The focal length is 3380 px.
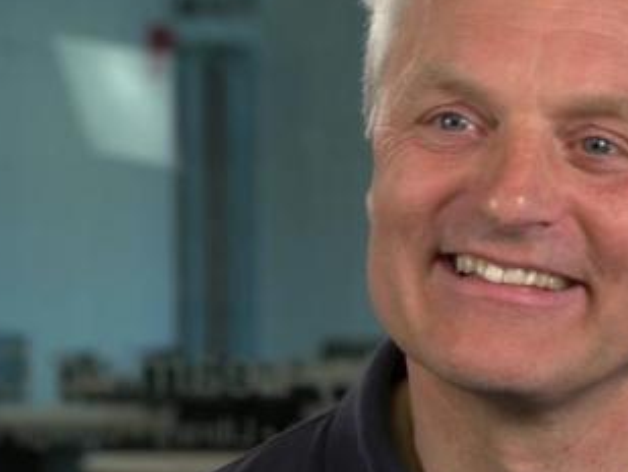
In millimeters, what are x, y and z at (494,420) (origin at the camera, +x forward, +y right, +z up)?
(1952, 104, -106)

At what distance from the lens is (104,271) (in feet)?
24.9

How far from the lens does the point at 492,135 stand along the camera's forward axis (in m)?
1.91

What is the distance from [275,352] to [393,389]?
202 inches

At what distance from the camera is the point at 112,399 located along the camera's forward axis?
773cm

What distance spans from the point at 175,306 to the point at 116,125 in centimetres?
45

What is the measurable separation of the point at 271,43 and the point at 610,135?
209 inches

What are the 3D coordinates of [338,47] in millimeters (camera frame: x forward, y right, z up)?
(7115, 51, 395)

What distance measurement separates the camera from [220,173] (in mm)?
7312

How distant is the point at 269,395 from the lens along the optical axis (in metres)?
7.28

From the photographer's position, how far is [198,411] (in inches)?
293

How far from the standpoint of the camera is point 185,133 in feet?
24.2

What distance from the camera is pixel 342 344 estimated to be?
7.17 metres

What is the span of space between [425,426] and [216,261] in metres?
5.32

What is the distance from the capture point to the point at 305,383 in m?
7.21

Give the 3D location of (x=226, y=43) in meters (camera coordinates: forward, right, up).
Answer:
(7.29, -0.19, 0.41)

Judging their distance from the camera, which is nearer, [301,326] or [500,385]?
[500,385]

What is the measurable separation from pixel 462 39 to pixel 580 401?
22cm

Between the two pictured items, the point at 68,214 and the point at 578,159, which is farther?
the point at 68,214

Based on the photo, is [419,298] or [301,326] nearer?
[419,298]

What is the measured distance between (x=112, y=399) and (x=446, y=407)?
5.78m
